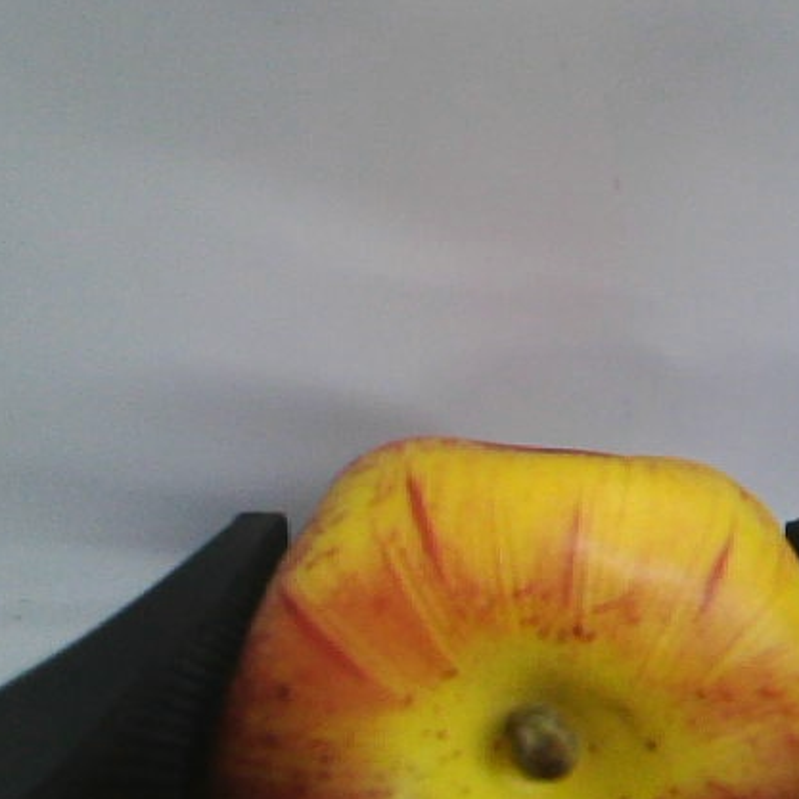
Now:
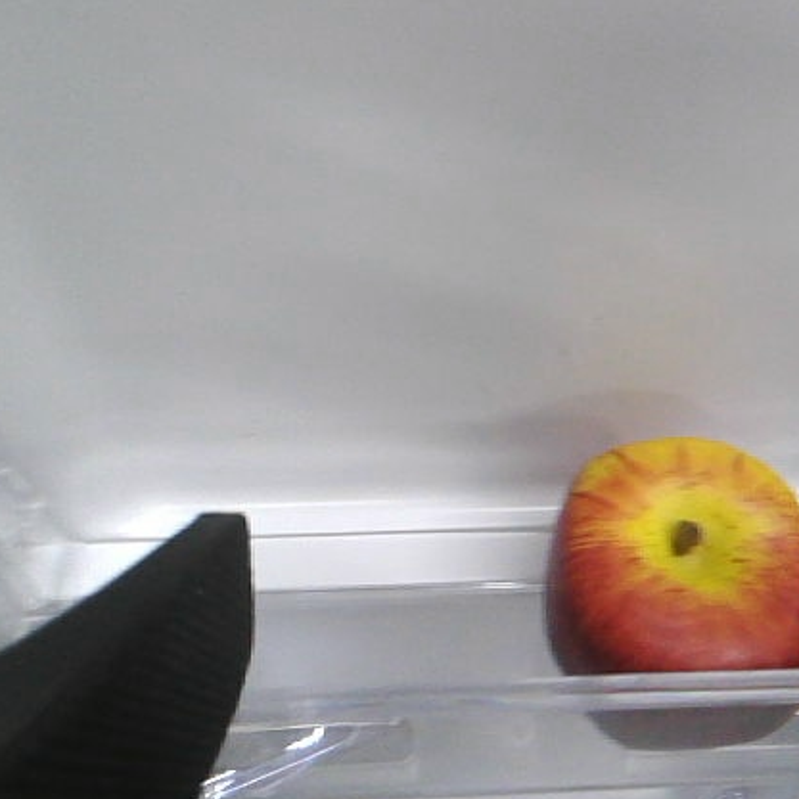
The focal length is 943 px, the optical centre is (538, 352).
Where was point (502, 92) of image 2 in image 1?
[353, 178]
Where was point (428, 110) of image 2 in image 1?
[245, 202]
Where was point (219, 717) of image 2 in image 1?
on the gripper
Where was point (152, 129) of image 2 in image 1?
out of view
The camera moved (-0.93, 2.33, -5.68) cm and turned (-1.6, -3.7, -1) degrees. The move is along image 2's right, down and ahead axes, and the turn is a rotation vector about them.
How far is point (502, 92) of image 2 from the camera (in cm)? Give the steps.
Same point in image 1: (353, 178)
Lens distortion: small
With the camera's turn undone = (353, 178) rotated by (1.6, 3.7, 1) degrees = (418, 150)
Disparity in x = 418 - 502 = -84 px
Pixels from centre = 418 - 538 = -120 px
Depth = (focal length · move right - pixels from centre · move ahead) / disparity = (943 · (-0.93) - (-120) · (-5.68)) / (-84) = (-876.99 - 681.6) / (-84) = -1558.59 / (-84) = 18.6 cm
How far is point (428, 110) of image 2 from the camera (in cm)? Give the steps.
Same point in image 1: (245, 202)
Lens distortion: small
With the camera's turn undone = (245, 202) rotated by (1.6, 3.7, 1) degrees = (312, 173)
Disparity in x = 312 - 428 = -116 px
Pixels from centre = 312 - 538 = -226 px
Depth = (focal length · move right - pixels from centre · move ahead) / disparity = (943 · (-0.93) - (-226) · (-5.68)) / (-116) = (-876.99 - 1283.68) / (-116) = -2160.67 / (-116) = 18.6 cm
